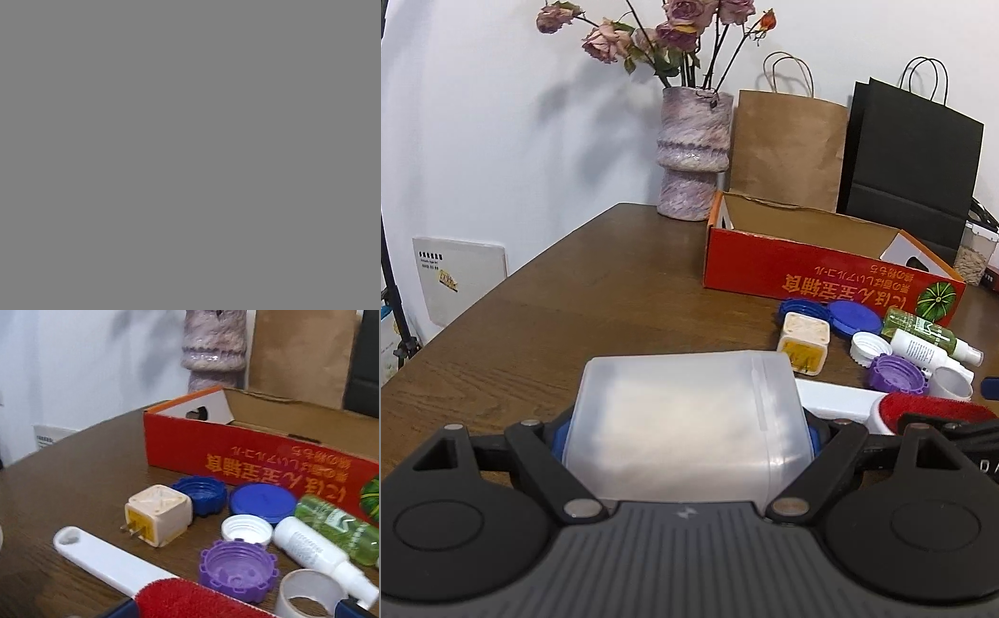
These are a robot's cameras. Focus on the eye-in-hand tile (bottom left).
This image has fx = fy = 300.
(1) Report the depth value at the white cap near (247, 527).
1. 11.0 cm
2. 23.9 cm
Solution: 2
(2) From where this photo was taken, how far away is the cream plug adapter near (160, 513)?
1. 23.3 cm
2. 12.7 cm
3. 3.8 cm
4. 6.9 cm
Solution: 1
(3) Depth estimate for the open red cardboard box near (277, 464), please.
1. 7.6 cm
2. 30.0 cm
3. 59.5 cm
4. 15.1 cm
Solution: 2
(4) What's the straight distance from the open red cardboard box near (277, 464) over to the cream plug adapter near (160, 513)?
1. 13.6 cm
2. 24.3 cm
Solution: 1
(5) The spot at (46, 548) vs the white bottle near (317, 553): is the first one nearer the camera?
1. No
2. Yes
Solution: 1
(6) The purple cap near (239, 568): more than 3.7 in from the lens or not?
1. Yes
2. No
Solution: 1
